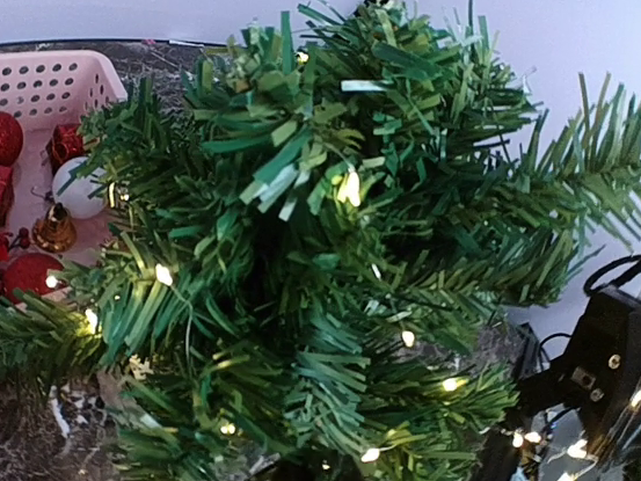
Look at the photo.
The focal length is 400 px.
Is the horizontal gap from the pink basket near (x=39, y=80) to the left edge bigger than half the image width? no
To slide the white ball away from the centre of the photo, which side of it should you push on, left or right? right
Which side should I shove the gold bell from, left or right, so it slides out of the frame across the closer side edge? right
